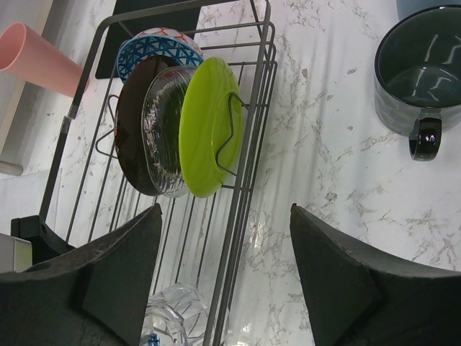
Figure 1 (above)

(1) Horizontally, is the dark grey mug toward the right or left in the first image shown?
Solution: right
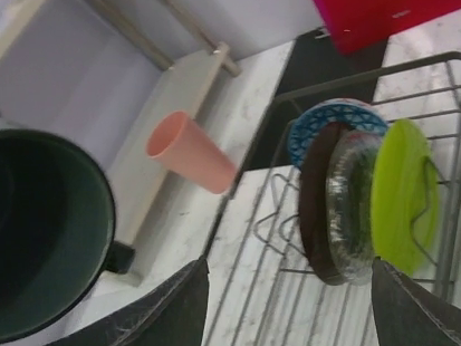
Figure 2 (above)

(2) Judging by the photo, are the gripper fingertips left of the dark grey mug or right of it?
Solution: right
